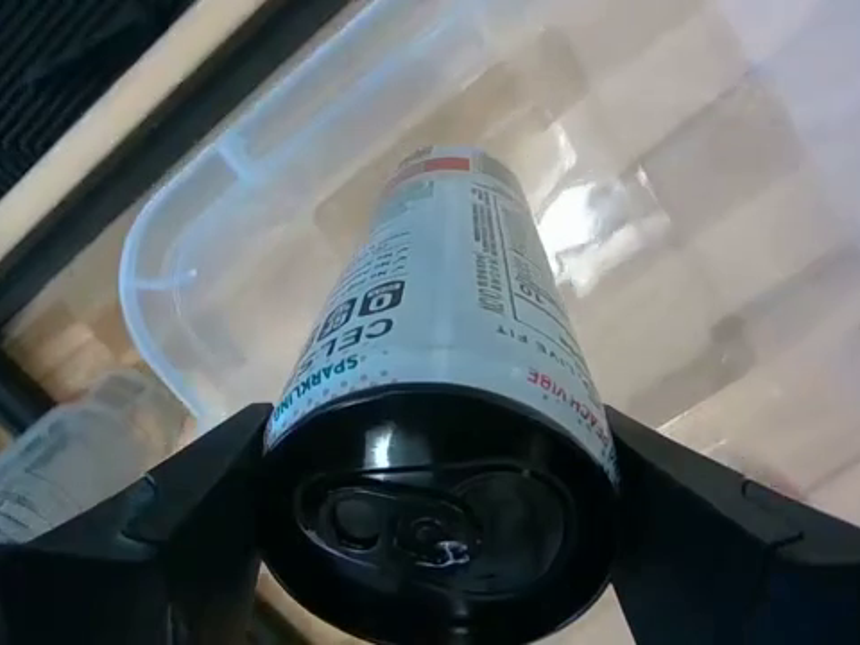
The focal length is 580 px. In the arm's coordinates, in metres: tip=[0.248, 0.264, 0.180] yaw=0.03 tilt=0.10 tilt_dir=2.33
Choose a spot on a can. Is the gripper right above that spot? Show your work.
Can: pixel (438, 486)
Going straight down, the gripper lands at: (427, 429)
Offset right in the image: about 0.001 m
Offset up in the image: about 0.007 m (measured parallel to the ground, though from here the point appears below the landing spot)
Image right, in the arm's axes = (cos(yaw), sin(yaw)) = (cos(0.03), sin(0.03)) = (1.000, 0.030)
Image up, in the arm's axes = (-sin(yaw), cos(yaw)) = (-0.030, 1.000)
Move = offset right * image right + offset up * image up = 0.001 * (1.000, 0.030) + 0.007 * (-0.030, 1.000) = (0.001, 0.007) m
Target = tip + move = (0.248, 0.264) + (0.001, 0.007) = (0.249, 0.271) m
Distance to move = sqrt(0.001^2 + 0.007^2) = 0.007 m
Lined up (within 0.02 m)? 0.007 < 0.02, so yes
